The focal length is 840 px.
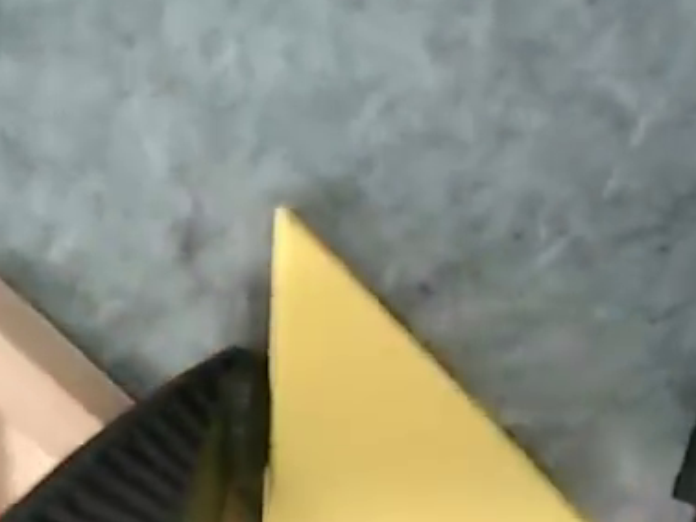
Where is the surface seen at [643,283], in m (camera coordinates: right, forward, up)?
(0.042, 0.122, -0.003)

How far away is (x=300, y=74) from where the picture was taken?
10.9 centimetres

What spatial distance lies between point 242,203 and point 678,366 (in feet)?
0.227

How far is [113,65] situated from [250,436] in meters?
0.055

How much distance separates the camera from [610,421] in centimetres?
13.4

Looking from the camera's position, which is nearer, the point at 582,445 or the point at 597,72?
the point at 597,72

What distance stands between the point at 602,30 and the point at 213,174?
0.054m

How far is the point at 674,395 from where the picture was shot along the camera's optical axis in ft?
0.430

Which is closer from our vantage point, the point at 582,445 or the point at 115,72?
the point at 115,72

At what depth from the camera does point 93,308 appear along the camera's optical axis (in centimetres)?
12.5

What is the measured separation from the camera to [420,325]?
0.126 m

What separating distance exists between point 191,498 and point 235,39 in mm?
57

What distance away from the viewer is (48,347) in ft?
0.396

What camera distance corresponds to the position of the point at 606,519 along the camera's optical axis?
0.143m

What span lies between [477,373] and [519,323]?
0.010 m

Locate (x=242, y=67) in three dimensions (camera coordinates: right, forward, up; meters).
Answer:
(-0.014, 0.108, 0.025)

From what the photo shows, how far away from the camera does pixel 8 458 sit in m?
0.130

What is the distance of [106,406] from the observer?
12.3 cm

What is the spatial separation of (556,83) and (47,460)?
9.4 cm

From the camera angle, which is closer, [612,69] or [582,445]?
[612,69]

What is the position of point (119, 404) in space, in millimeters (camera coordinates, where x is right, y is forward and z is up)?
(-34, 125, -22)
